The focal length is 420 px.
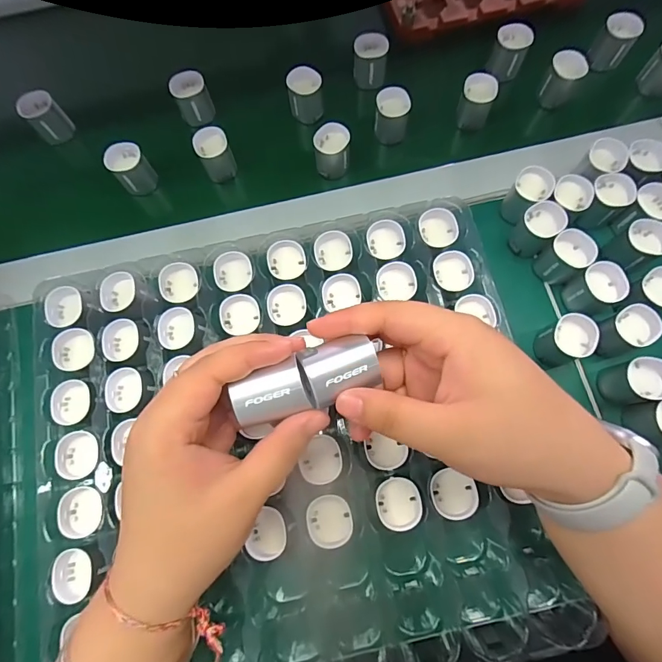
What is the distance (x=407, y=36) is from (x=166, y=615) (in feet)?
1.652

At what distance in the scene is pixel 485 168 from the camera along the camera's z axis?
35.3 centimetres

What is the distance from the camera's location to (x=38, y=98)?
0.375 metres

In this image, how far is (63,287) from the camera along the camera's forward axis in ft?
0.993

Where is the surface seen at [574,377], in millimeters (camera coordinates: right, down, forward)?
(184, 35, 317)

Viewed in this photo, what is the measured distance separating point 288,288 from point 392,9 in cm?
31.3

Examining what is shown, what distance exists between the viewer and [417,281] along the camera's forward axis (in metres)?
0.296

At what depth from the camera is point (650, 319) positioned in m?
0.290

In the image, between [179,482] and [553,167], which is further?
[553,167]

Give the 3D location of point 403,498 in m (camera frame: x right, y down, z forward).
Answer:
(0.047, 0.109, 0.271)

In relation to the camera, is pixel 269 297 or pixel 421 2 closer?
pixel 269 297

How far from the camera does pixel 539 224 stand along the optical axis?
12.55 inches

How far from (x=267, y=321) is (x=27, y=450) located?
21.3cm

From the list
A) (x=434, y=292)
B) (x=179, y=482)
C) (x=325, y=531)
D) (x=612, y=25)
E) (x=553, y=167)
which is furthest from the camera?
(x=612, y=25)

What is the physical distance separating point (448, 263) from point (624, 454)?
163 millimetres

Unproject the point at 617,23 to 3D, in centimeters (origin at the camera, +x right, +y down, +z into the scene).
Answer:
(25.7, -27.6, 37.6)

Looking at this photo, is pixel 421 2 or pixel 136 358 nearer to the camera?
pixel 136 358

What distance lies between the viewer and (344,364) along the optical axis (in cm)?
20.2

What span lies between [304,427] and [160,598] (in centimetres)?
9.9

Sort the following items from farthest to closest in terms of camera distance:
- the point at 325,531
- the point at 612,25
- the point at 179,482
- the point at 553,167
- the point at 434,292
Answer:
the point at 612,25
the point at 553,167
the point at 434,292
the point at 325,531
the point at 179,482

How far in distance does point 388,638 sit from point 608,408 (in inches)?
8.62

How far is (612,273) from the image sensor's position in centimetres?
30.2

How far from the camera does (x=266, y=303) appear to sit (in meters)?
0.299
